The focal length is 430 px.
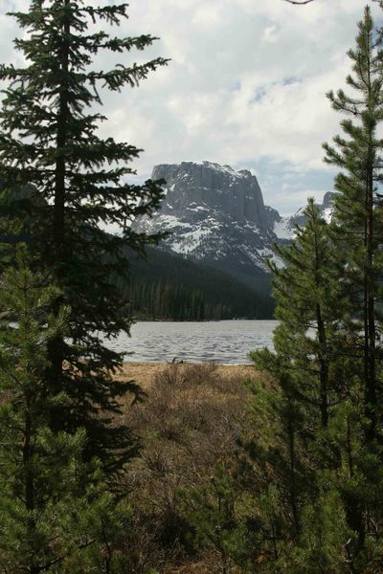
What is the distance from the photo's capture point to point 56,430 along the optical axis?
565 cm

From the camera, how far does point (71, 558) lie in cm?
294

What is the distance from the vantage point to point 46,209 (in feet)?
21.0

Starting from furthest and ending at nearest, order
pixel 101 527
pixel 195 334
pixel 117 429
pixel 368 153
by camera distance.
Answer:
1. pixel 195 334
2. pixel 117 429
3. pixel 368 153
4. pixel 101 527

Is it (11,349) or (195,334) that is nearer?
(11,349)

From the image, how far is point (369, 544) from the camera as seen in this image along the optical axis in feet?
11.5

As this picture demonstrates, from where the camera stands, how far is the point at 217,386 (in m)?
15.9

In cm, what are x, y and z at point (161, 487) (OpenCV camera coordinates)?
(-50, 330, 713)

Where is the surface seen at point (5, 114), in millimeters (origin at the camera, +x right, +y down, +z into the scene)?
(-2624, -2435, 6098)

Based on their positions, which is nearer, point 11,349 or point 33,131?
point 11,349

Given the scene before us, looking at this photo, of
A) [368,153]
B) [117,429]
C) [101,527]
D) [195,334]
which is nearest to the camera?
[101,527]

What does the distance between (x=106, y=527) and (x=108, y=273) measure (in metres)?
3.89

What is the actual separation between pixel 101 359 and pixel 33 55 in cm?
461

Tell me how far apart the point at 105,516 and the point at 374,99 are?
530 centimetres

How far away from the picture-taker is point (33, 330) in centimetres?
311

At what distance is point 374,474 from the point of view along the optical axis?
3803 mm

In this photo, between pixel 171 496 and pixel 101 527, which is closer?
pixel 101 527

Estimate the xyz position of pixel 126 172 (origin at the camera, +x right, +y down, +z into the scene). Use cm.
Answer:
(-99, -175, 662)

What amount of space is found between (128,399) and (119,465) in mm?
8640

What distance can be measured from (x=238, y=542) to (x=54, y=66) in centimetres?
639

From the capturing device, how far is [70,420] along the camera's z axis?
5.83 m

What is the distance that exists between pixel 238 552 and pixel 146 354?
1305 inches

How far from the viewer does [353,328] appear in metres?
5.53
